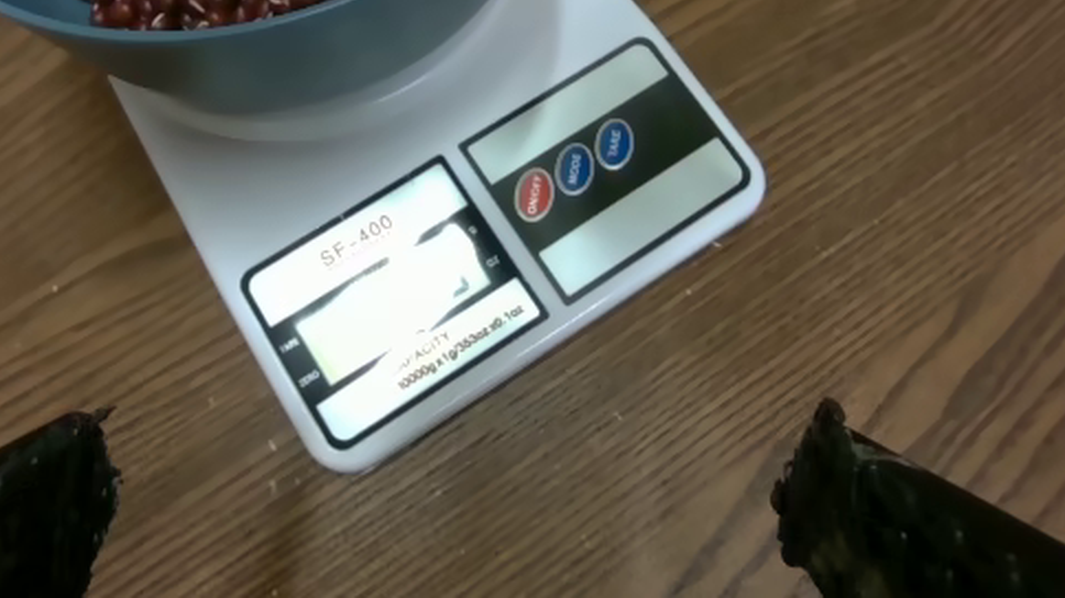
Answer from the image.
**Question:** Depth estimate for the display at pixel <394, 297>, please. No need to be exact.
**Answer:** About 20 cm.

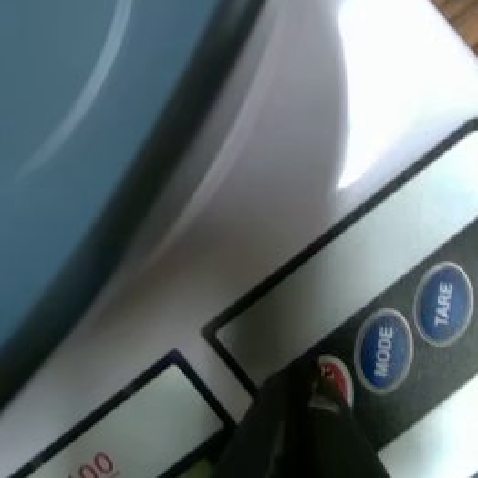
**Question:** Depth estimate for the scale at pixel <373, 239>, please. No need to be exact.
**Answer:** About 11 cm.

